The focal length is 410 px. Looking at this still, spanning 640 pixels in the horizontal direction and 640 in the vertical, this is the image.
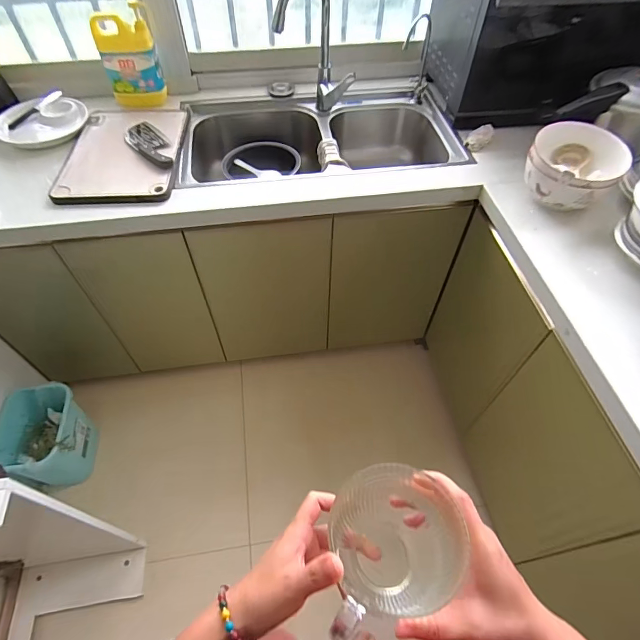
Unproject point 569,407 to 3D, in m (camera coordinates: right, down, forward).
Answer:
(0.560, 0.196, 0.921)

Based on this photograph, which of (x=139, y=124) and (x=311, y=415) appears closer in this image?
(x=139, y=124)

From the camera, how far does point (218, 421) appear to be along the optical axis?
5.102 feet

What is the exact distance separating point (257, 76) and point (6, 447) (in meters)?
1.397

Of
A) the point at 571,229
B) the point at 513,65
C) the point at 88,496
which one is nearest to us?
the point at 571,229

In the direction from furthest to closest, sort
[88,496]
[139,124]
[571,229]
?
[88,496] > [139,124] > [571,229]

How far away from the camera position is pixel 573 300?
2.675 ft

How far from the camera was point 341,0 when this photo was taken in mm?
1302

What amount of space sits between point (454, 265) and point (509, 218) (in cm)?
39.9

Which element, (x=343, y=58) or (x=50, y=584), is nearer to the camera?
(x=50, y=584)

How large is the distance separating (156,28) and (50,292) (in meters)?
0.857

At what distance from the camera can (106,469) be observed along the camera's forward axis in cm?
147.3

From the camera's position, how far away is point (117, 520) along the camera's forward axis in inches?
54.74

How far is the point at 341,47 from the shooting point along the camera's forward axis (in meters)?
1.436

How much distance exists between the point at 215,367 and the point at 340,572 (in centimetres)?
144.4

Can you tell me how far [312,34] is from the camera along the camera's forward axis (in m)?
1.369

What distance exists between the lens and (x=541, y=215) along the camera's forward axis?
96.2 centimetres

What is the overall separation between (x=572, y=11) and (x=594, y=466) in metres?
1.488

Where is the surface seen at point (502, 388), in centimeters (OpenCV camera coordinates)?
(50.3, 19.0, 112.9)

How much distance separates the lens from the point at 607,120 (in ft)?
3.392

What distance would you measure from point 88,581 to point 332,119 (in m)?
1.586

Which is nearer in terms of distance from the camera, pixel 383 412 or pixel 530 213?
pixel 530 213

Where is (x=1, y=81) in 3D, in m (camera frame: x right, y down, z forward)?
(-0.881, -0.661, 1.136)
